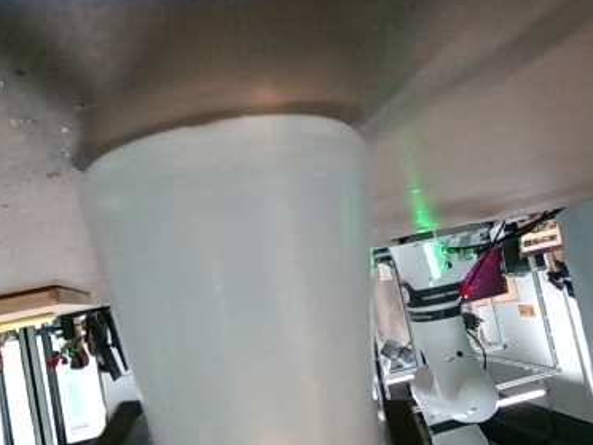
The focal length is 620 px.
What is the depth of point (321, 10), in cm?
8.2
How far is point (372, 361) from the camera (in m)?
0.145
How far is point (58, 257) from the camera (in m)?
0.316
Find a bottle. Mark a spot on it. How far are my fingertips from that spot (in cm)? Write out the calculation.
Where the fingertips would meet: pixel (264, 423), depth ≈ 16.4 cm
Bottle: pixel (238, 340), depth ≈ 12.5 cm
Forward = object depth − fingertip depth = 12.5 − 16.4 = -3.9 cm
Right of the fingertips ≈ -0.3 cm
Down from the fingertips ≈ -3.1 cm
Distance = √(forward² + right² + down²) = √((-3.9)² + (-0.3)² + (-3.1)²) = 5.0 cm
